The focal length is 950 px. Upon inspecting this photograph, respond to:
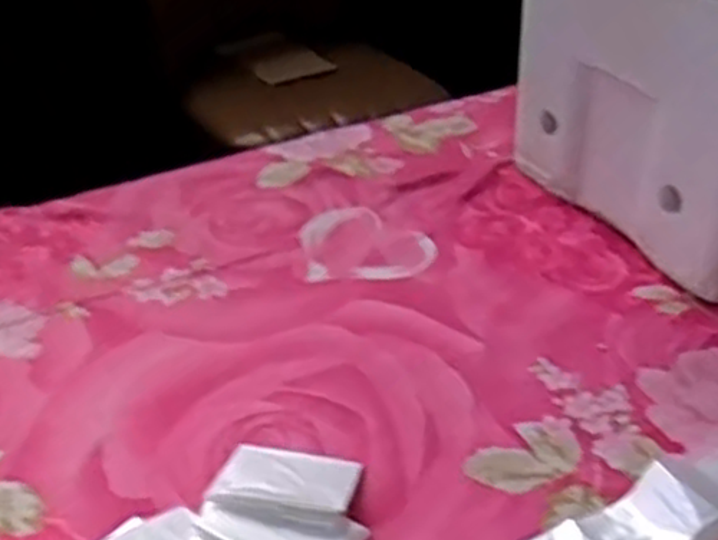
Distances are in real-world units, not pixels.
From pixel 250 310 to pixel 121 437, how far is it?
0.525 ft

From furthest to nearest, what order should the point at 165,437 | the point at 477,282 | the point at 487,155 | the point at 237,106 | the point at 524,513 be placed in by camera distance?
1. the point at 237,106
2. the point at 487,155
3. the point at 477,282
4. the point at 165,437
5. the point at 524,513

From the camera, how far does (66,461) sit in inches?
24.34

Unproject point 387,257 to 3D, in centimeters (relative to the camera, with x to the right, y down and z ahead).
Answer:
(2.4, -1.0, 80.8)

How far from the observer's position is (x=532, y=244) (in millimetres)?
820

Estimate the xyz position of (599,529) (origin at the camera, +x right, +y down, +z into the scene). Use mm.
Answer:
(140, 151, 555)

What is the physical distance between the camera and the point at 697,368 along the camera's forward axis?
0.679 meters

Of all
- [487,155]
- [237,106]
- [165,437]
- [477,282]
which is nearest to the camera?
[165,437]

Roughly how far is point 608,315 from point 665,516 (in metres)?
0.217

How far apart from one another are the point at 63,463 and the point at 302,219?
33.6 cm

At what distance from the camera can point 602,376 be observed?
677mm

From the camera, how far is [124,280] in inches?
30.92

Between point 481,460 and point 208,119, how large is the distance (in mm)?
1044

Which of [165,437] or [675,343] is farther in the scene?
[675,343]

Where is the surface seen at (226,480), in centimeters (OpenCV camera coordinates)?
(-8.2, 12.9, 57.7)

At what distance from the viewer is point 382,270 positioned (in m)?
0.794

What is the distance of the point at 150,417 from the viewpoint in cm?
65.5

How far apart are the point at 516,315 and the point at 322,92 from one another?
2.869 feet

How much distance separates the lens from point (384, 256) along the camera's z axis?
80.8 cm

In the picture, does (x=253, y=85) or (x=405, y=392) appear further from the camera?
(x=253, y=85)

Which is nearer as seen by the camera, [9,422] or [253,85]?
[9,422]

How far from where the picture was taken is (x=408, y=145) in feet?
3.218

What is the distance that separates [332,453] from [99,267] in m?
0.300
